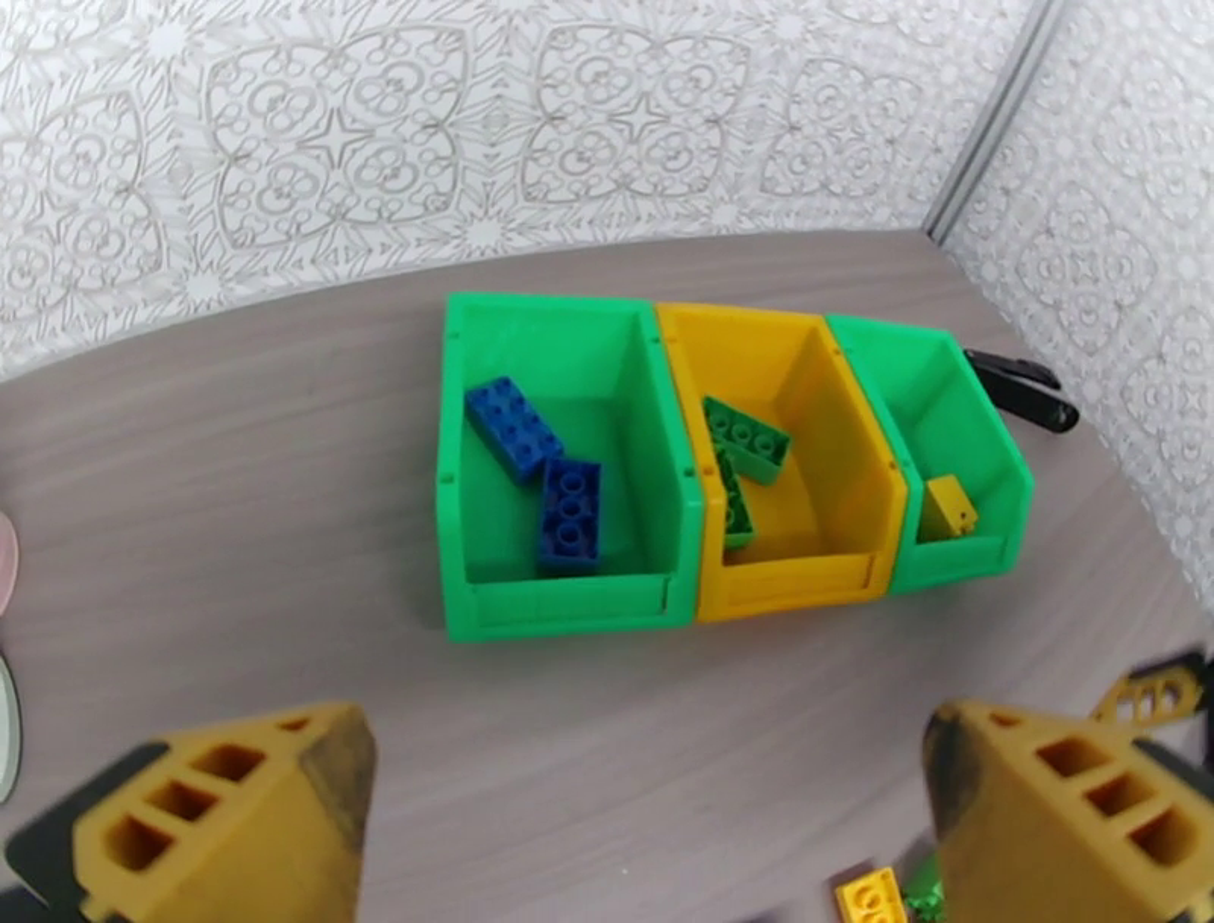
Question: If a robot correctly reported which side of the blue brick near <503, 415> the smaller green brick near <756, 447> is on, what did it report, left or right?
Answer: right

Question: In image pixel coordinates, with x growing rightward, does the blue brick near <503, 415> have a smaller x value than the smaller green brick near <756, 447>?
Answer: yes

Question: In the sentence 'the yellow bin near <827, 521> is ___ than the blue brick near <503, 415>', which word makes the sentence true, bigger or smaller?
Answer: bigger

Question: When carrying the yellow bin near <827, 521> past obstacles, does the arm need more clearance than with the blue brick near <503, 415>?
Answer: yes

